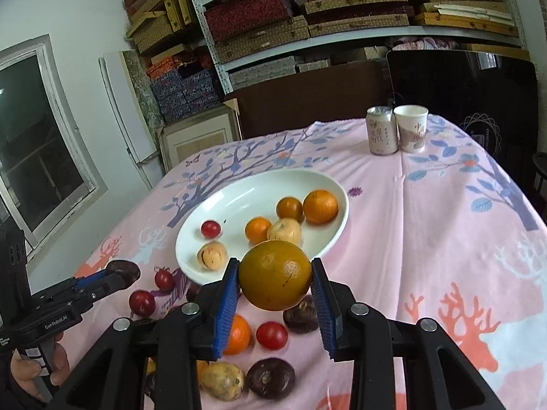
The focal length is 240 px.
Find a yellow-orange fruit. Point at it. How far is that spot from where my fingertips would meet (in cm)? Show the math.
Where the fingertips would meet: at (278, 270), depth ~ 12.9 cm
Yellow-orange fruit: at (275, 275), depth ~ 10.4 cm
Ahead = object depth - fingertip depth = 10.4 - 12.9 = -2.5 cm
Right of the fingertips ~ -0.2 cm
Down from the fingertips ~ -0.4 cm
Total distance = sqrt(ahead**2 + right**2 + down**2) = sqrt((-2.5)**2 + (-0.2)**2 + (-0.4)**2) = 2.5 cm
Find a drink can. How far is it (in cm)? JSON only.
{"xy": [381, 135], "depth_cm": 42.2}
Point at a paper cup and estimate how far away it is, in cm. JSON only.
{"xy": [411, 127], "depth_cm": 38.3}
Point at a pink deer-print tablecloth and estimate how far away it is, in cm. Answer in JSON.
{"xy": [466, 251], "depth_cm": 20.0}
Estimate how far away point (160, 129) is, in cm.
146.2
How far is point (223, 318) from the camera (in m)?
0.076
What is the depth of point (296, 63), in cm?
115.2
